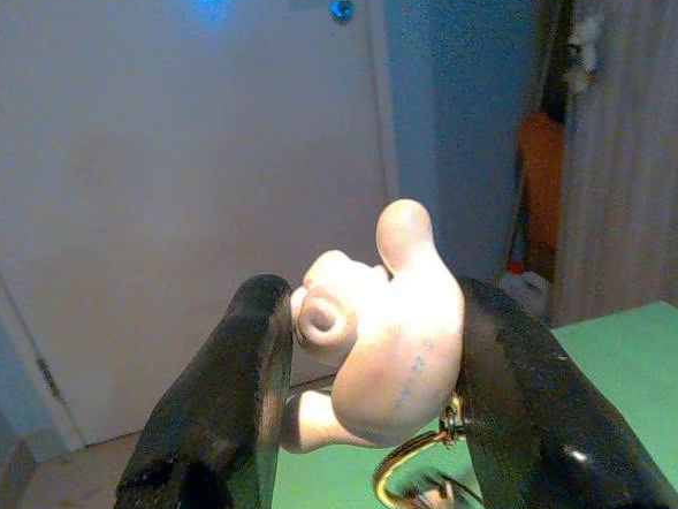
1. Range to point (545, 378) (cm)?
Point (545, 378) sits about 6.3 centimeters away.
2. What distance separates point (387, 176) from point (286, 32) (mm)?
The distance is about 356 millimeters.
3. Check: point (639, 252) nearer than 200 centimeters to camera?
Yes
